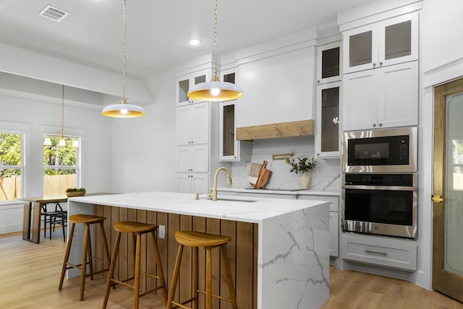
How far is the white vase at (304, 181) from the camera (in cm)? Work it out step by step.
Endpoints: (305, 172), (304, 189)
Real span ~ 24.3 cm
Span in pixels = sqrt((305 - 304)**2 + (189 - 172)**2) = 17 px
Focal length ~ 320 px
Depth = focal length * real span / span in pixels = 320 * 24.3 / 17 = 457.4 cm
